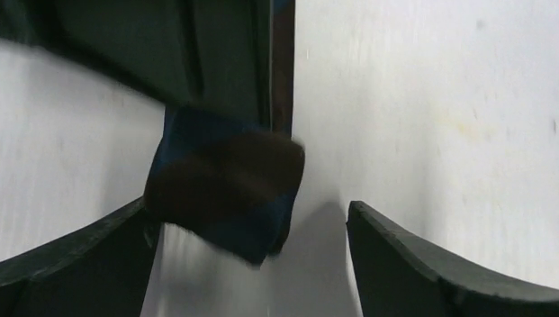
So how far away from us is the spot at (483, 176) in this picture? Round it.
17 centimetres.
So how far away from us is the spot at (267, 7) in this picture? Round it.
10 centimetres.
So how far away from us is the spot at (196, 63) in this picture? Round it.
11 centimetres.
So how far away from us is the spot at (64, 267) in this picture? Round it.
8 centimetres.
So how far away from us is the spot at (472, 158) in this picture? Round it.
17 centimetres.
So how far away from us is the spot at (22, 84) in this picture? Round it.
15 centimetres.
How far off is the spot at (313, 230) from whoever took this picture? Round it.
16 centimetres.
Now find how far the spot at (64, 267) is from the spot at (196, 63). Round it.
6 centimetres.
